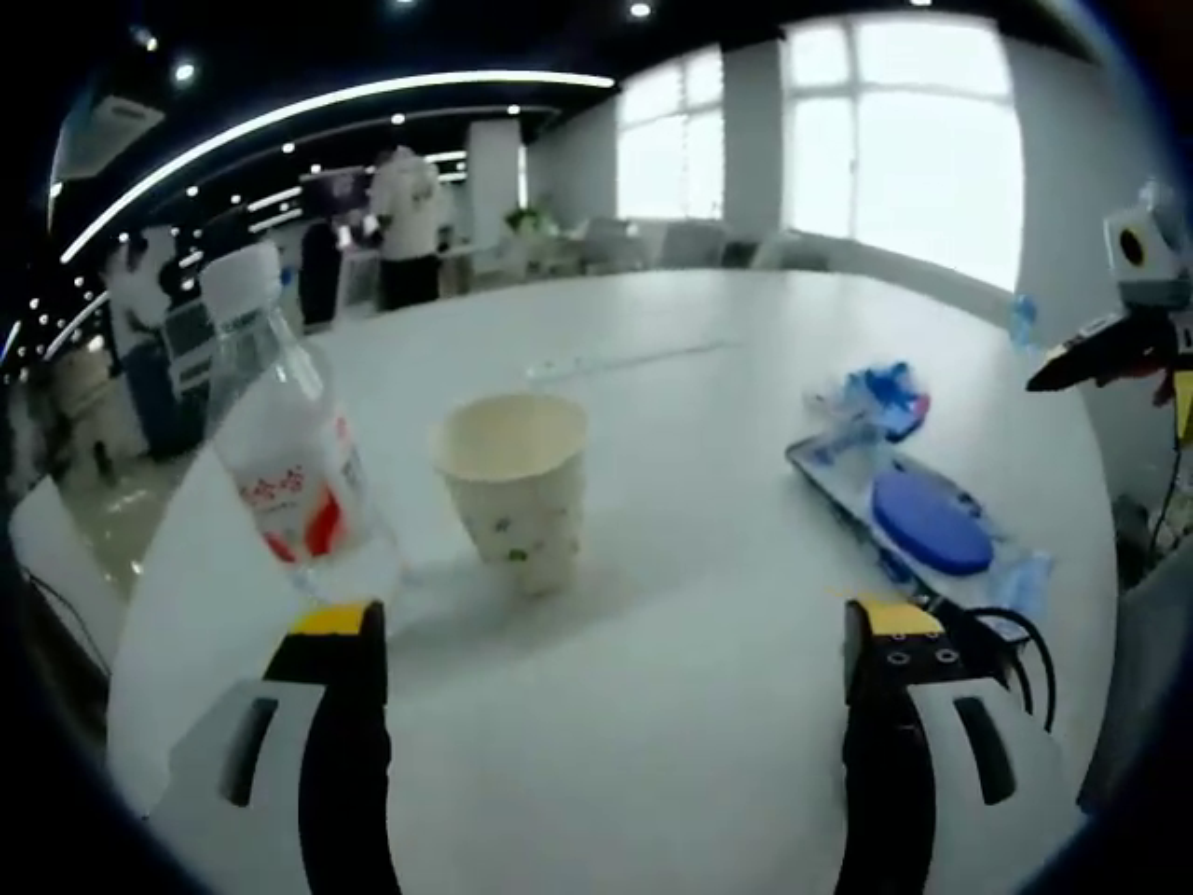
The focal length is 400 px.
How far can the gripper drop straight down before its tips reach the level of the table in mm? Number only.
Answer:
53
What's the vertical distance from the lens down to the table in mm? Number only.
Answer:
161
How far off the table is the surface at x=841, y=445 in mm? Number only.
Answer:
18
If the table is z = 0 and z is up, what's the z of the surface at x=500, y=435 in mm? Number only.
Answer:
67
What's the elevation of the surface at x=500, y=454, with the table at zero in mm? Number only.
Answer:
61
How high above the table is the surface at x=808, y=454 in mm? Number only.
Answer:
16
